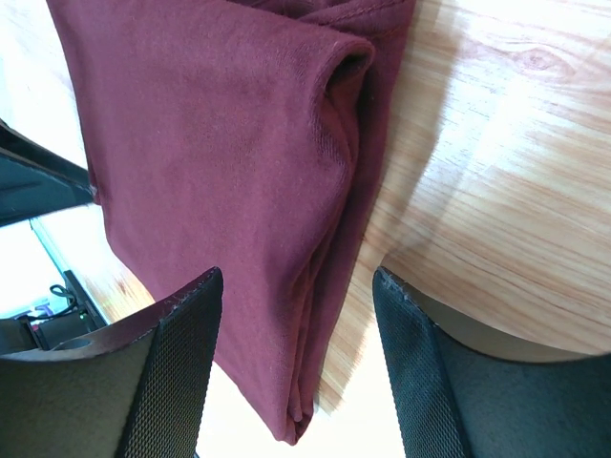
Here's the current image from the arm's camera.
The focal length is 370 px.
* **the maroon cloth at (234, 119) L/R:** Left.
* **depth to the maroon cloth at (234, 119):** 0.15 metres.
